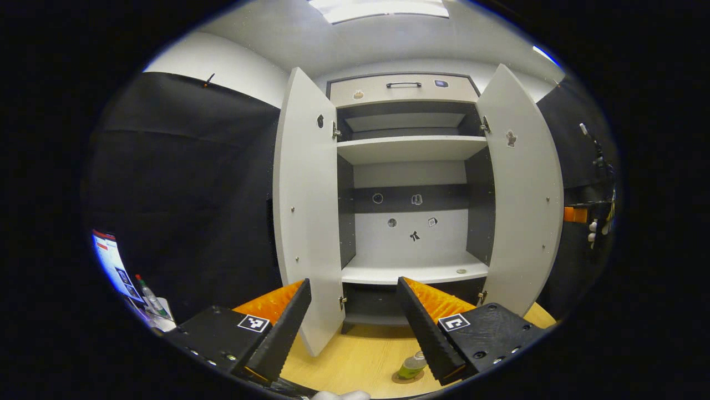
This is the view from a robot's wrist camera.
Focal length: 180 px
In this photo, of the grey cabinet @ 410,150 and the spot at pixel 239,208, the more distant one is the spot at pixel 239,208.
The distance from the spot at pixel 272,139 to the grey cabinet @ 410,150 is 93.7 cm.
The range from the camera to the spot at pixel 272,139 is 104.3 cm.
